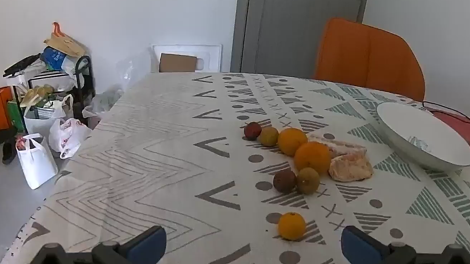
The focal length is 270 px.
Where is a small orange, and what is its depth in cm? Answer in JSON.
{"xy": [292, 223], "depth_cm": 22.9}
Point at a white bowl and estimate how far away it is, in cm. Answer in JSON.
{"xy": [415, 132], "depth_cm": 44.9}
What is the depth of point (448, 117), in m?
0.616
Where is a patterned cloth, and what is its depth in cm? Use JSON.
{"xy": [169, 159], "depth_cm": 30.2}
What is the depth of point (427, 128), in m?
0.453
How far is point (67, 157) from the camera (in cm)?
124.8
